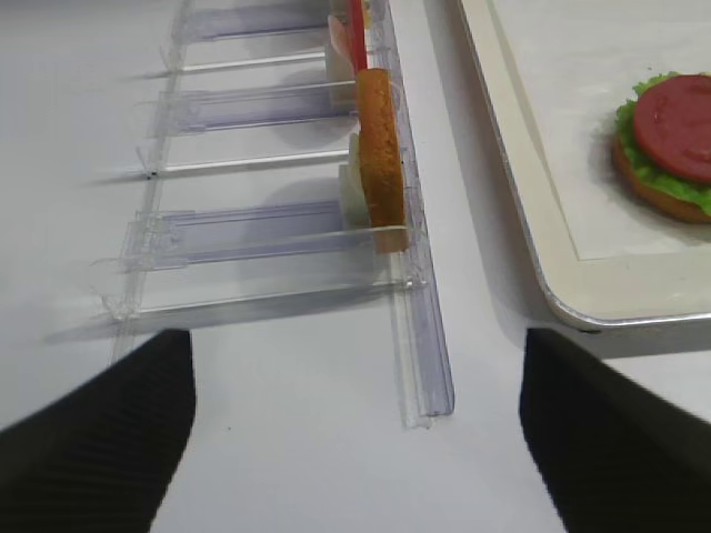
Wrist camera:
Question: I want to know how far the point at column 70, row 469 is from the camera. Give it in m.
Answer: 0.072 meters

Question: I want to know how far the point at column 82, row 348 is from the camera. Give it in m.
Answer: 0.308 meters

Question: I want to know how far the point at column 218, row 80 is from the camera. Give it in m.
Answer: 0.431 meters

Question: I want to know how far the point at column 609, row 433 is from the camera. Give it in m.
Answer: 0.084 meters

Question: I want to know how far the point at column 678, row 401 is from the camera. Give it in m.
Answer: 0.269 meters

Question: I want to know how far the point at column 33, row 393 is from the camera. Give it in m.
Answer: 0.295 meters

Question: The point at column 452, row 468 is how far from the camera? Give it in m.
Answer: 0.258 meters

